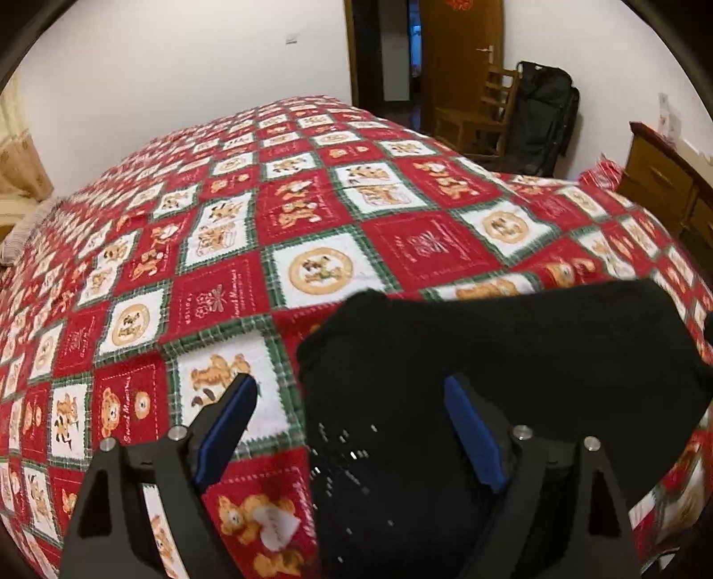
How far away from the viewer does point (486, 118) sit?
4.376ft

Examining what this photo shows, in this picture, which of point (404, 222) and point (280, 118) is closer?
point (404, 222)

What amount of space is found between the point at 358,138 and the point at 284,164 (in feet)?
0.497

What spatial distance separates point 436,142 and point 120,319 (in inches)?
21.05

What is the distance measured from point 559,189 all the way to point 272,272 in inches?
15.68

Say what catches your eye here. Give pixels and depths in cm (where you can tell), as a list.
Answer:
- black pants (490, 356)
- black bag (544, 120): 97.1 cm
- wooden dresser (669, 187)
- red patchwork bedspread (312, 223): 25.8 cm
- open door (459, 54)
- wooden chair (473, 116): 132.9 cm

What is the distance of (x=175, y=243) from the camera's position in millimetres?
271

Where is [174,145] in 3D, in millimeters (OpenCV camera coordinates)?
(-617, -566, 704)

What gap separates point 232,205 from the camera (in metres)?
0.306

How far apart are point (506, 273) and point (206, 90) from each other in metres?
2.140

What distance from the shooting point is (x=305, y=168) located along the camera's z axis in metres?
0.352

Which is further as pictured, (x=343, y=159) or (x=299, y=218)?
(x=343, y=159)

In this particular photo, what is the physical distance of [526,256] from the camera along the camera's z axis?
8.04 inches

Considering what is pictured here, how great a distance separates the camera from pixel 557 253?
0.631 ft

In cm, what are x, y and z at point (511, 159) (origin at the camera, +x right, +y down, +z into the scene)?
(106.3, -94.7, 136.1)

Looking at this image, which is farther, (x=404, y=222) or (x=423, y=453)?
(x=404, y=222)

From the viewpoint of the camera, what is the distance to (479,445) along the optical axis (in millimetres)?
70

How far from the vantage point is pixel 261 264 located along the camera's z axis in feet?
0.747
